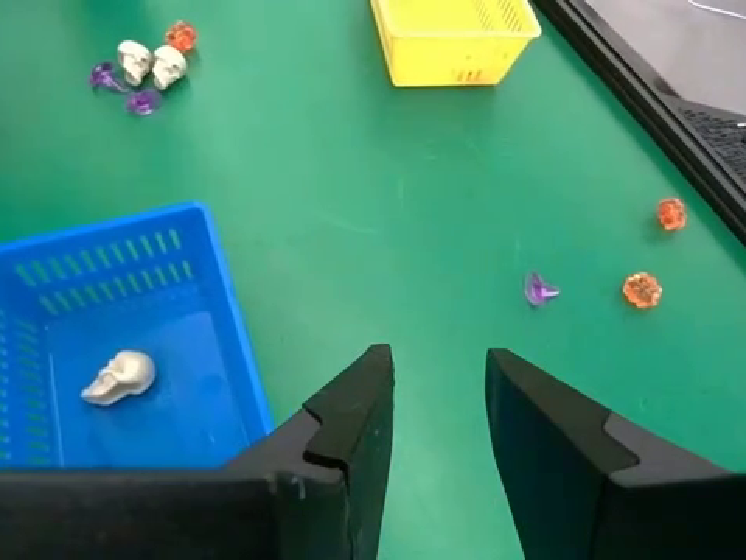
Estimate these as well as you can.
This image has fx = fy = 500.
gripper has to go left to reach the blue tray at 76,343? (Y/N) Y.
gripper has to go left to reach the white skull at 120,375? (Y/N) Y.
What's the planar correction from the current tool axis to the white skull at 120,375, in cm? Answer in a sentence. In gripper coordinates, pointing the fingers straight at the white skull at 120,375 calls for a shift of 14.4 cm to the left and 7.3 cm down.
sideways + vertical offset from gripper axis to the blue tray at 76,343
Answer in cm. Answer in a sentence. The in-plane displacement from the gripper axis to the blue tray at 76,343 amounts to 18.0 cm to the left and 6.9 cm down.
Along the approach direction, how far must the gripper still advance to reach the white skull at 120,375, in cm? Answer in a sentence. Measured along the approach axis, the fingertips are short of the white skull at 120,375 by 11.7 cm.
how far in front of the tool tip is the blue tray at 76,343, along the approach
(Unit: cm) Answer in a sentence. For the fingertips to be even with the blue tray at 76,343, the arm must advance 14.3 cm.
